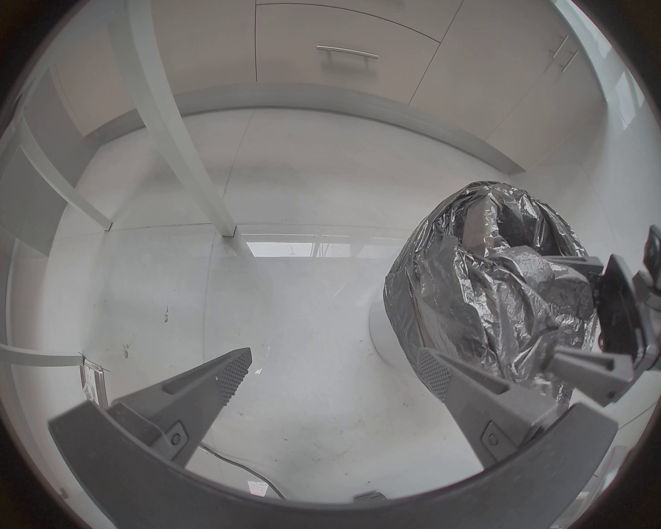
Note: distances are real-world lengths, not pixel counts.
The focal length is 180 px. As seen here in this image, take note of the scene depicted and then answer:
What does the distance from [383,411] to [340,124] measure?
2.471ft

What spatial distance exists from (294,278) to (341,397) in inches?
8.82

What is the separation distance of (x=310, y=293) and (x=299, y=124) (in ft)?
1.642

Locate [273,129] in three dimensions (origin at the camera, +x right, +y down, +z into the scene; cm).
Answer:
(-16.6, -39.1, 42.8)

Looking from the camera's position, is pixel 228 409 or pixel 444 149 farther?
pixel 444 149

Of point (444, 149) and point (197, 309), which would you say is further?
point (444, 149)

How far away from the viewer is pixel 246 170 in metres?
0.369

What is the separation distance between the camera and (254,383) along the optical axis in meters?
0.247

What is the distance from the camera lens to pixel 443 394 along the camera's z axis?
0.061 m

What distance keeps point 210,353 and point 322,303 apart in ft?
0.701

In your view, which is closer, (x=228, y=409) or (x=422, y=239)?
(x=422, y=239)

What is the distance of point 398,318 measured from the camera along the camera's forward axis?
0.419 feet

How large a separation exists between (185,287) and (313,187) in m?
0.333

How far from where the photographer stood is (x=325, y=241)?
0.349 meters

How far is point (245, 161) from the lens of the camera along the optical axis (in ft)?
1.236

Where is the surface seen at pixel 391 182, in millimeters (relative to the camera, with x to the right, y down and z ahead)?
(159, -220, 436)

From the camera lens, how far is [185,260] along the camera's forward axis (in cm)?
28.5

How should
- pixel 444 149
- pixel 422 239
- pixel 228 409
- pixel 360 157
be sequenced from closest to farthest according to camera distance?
pixel 422 239
pixel 228 409
pixel 360 157
pixel 444 149

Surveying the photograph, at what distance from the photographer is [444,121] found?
1.503 feet

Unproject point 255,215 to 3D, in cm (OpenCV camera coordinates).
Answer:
(-15.2, -10.0, 34.0)

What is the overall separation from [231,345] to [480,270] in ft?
1.088

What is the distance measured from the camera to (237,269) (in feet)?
0.985

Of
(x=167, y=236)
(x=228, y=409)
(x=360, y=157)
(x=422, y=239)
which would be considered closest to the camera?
(x=422, y=239)
